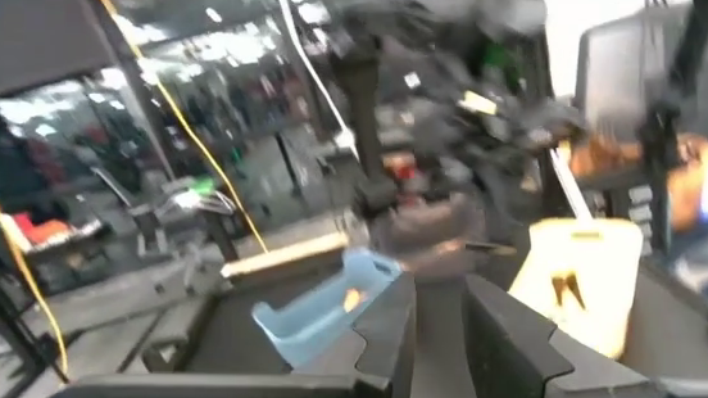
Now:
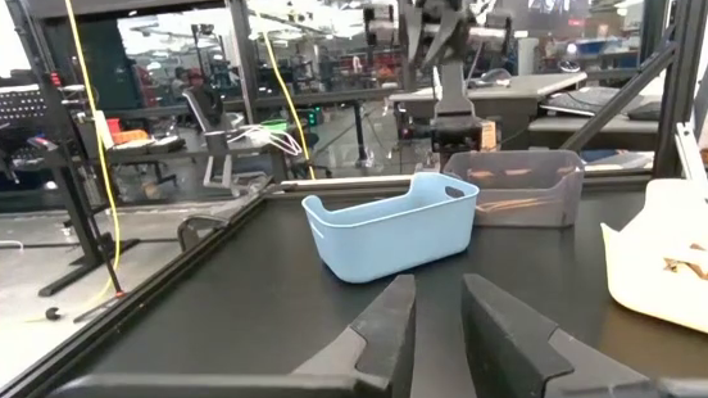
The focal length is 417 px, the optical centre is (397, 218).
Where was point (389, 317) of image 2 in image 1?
on the gripper
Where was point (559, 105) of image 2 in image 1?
hidden
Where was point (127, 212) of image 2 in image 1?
[61, 302]
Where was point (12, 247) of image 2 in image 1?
out of view
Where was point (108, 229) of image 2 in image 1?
[43, 328]
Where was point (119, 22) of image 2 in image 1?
out of view
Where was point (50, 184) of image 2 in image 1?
out of view
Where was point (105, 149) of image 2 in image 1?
[24, 253]
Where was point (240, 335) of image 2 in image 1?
out of view
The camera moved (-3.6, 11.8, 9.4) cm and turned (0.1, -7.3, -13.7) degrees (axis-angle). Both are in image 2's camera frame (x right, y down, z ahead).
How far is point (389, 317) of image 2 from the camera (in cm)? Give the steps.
In image 1: it moves with the camera, so can't triangulate
Estimated depth ≈ 7.8 cm
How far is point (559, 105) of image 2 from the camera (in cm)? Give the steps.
In image 1: hidden, so can't triangulate
Estimated depth ≈ 107.4 cm
